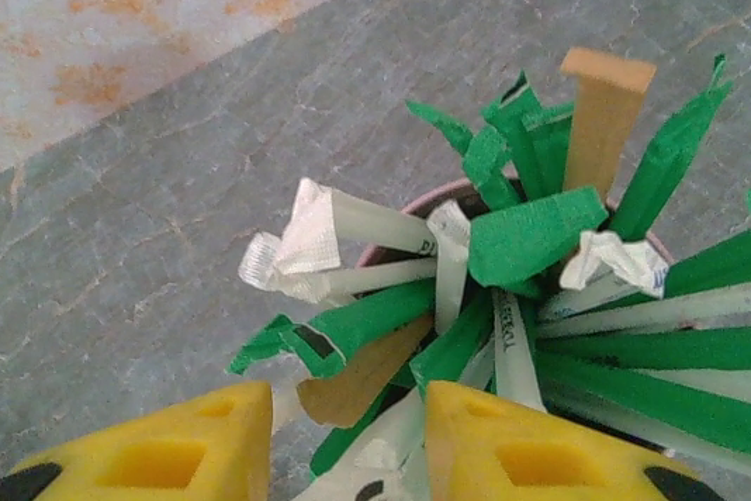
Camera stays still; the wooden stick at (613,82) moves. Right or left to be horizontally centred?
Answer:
Left.
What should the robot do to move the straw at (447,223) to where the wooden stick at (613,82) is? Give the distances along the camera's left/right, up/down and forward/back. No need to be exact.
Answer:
Right by 23 millimeters, up by 26 millimeters, back by 36 millimeters.
